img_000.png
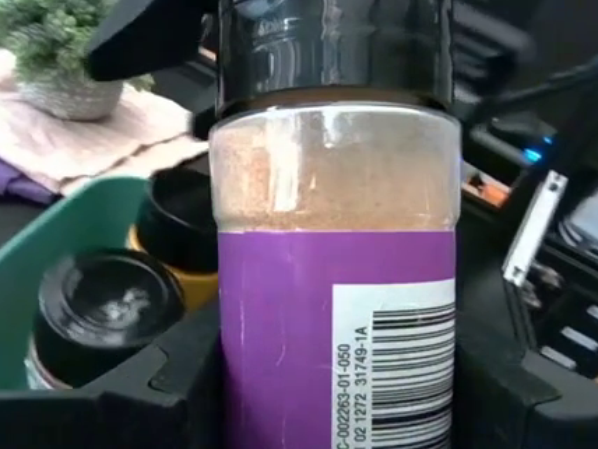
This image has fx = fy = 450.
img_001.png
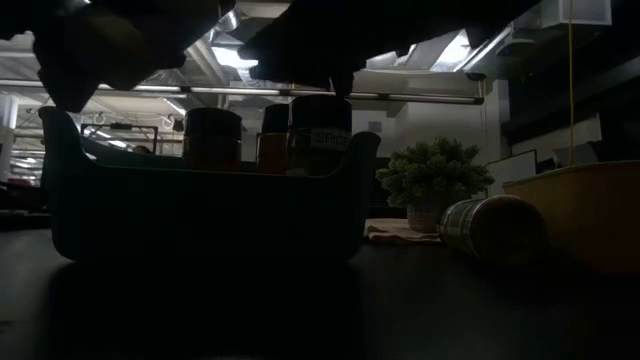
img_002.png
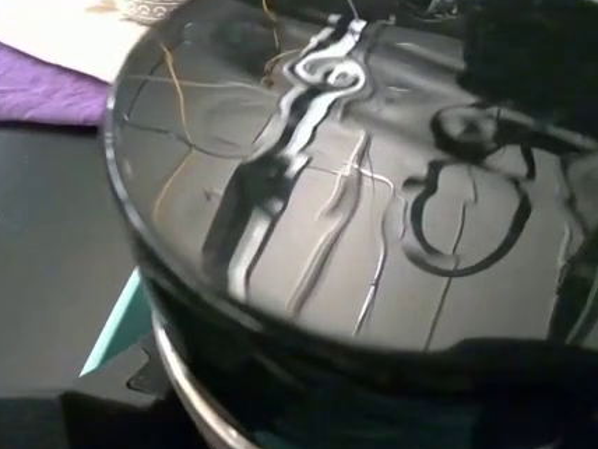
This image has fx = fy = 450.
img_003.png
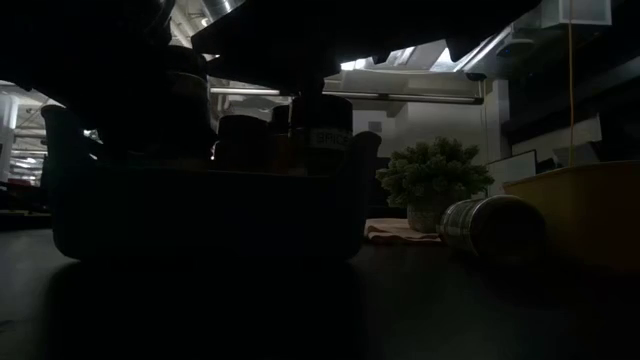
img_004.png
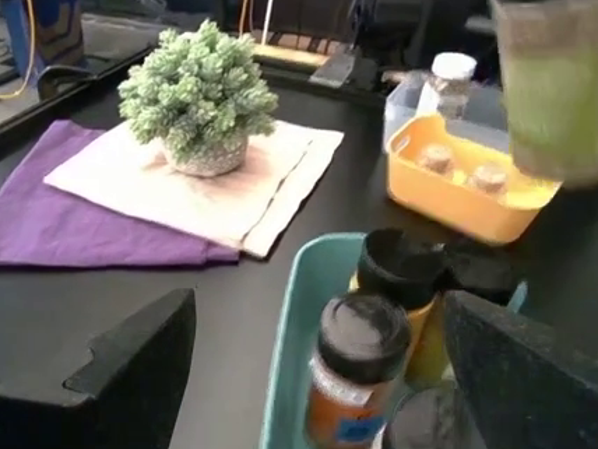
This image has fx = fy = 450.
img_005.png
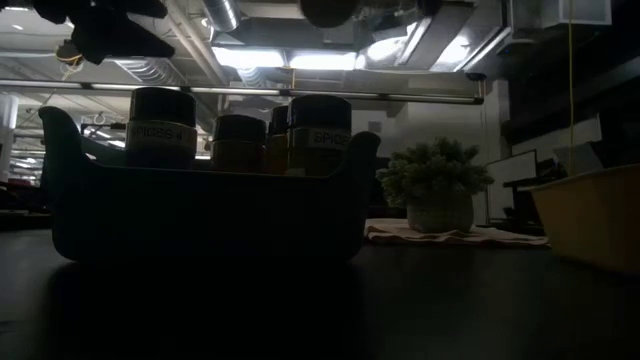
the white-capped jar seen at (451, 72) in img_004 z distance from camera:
53.1 centimeters
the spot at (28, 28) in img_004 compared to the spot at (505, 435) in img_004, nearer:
the spot at (505, 435) in img_004
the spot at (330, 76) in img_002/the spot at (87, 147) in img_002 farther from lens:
the spot at (87, 147) in img_002
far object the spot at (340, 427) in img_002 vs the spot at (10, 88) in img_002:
the spot at (10, 88) in img_002
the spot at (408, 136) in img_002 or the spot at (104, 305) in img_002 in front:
the spot at (408, 136) in img_002
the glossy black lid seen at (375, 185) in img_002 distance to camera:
7.6 centimeters
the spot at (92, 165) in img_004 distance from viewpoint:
46.2 centimeters
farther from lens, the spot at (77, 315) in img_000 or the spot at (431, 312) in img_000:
the spot at (77, 315) in img_000
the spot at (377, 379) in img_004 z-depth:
21.4 centimeters
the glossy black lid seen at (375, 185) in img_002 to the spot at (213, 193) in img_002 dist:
2.7 centimeters
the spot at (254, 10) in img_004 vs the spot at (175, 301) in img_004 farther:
the spot at (254, 10) in img_004
